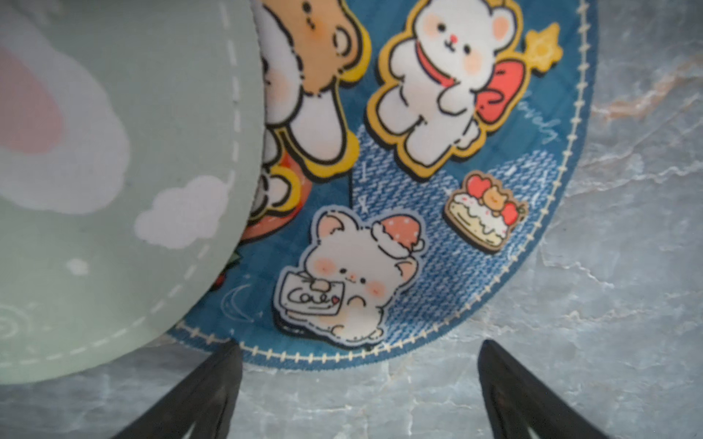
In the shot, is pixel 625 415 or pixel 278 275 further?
pixel 625 415

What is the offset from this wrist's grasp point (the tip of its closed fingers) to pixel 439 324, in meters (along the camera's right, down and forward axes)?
(0.037, -0.007, 0.009)

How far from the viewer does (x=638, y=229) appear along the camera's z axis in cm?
10.8

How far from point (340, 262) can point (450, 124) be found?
0.06 metres

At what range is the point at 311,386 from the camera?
0.344 feet

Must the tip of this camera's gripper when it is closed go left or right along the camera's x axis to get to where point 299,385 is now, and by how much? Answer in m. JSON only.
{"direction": "left", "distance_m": 0.023}

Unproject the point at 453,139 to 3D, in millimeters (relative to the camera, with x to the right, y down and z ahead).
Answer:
(34, -24, 83)

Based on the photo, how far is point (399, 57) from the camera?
7.3 centimetres

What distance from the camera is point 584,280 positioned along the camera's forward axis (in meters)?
0.11

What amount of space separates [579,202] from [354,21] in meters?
0.11

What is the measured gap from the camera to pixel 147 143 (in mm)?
69

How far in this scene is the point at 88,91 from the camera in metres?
0.06

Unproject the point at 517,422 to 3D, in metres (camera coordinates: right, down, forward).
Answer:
(0.053, 0.062, 0.079)

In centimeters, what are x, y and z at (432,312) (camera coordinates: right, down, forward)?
(3.3, 3.7, 10.2)

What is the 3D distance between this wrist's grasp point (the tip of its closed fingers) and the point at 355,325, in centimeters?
1.0

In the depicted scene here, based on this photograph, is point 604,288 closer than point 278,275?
No

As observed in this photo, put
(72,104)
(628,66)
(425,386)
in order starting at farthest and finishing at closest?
(425,386), (628,66), (72,104)

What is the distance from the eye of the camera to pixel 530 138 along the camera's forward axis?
0.09m

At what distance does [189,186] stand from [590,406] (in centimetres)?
22.7

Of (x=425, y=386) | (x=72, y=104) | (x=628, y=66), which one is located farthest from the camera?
(x=425, y=386)

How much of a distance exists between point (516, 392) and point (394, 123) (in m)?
0.08

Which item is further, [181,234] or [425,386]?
[425,386]

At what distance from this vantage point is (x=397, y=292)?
0.10 meters

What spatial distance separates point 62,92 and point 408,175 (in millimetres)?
97

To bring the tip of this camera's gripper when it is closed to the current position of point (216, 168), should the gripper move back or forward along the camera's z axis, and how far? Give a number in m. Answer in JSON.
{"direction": "back", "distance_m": 0.021}

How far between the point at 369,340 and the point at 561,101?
10.8 cm

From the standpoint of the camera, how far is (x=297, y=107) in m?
0.07
